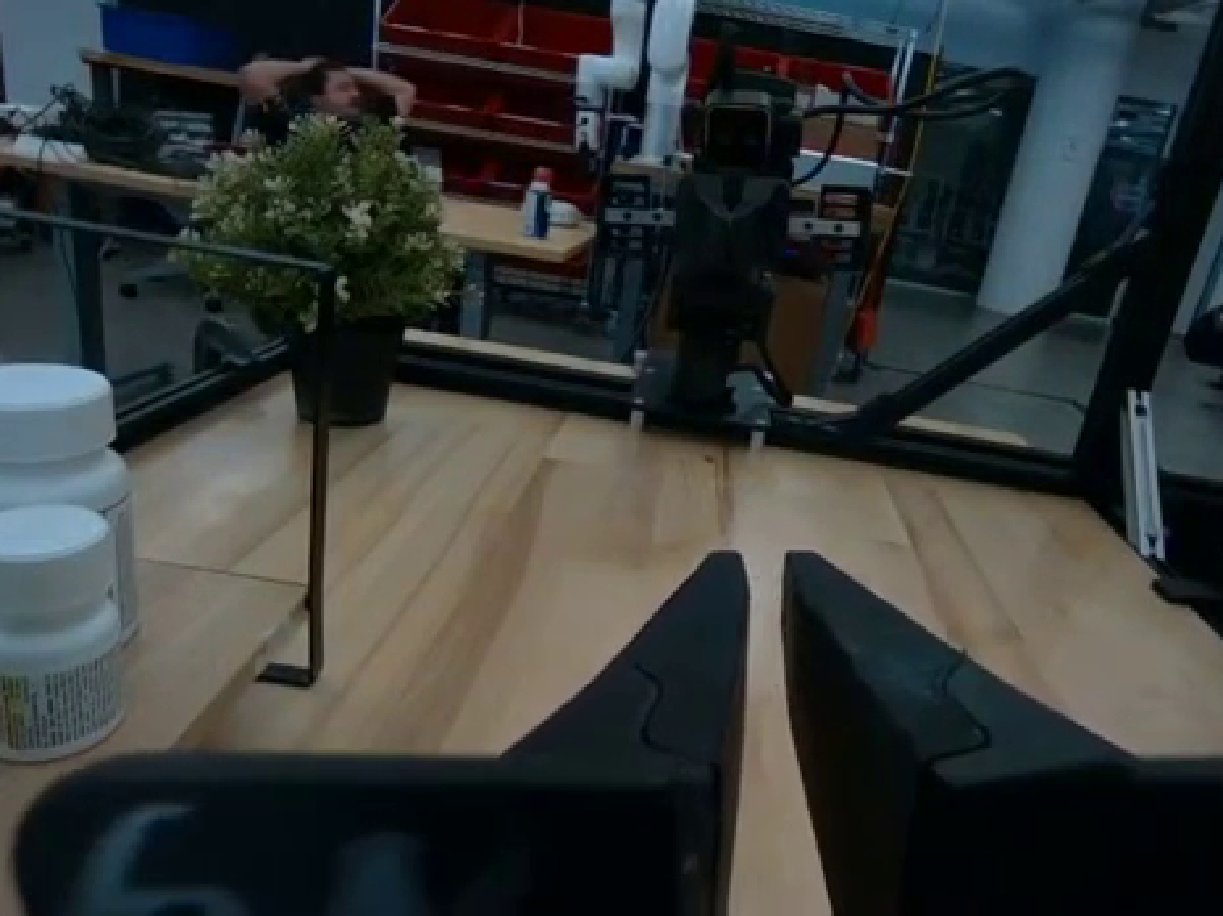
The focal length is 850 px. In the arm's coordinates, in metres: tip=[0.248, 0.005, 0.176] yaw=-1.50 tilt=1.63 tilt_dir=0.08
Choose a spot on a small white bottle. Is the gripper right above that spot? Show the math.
Small white bottle: pixel (38, 551)
Going straight down, the gripper lands: below the image
Error right in the image: about -0.179 m
Error up in the image: about 0.111 m
Image right, in the arm's axes = (cos(yaw), sin(yaw)) = (cos(-1.50), sin(-1.50)) = (0.071, -0.997)
Image up, in the arm's axes = (-sin(yaw), cos(yaw)) = (0.997, 0.071)
Move = error right * image right + error up * image up = -0.179 * (0.071, -0.997) + 0.111 * (0.997, 0.071) = (0.098, 0.186) m
Goal = tip + move = (0.248, 0.005) + (0.098, 0.186) = (0.346, 0.191) m
Distance to move = sqrt(0.098^2 + 0.186^2) = 0.210 m
Lined up (within 0.02 m)? 0.210 >= 0.02, so no
